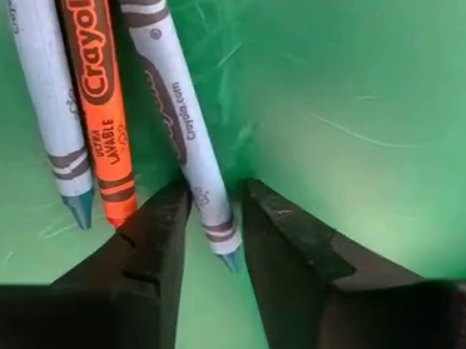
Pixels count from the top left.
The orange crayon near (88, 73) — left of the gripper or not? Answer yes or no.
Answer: Yes
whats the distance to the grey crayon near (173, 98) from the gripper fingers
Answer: Around 3.5 centimeters
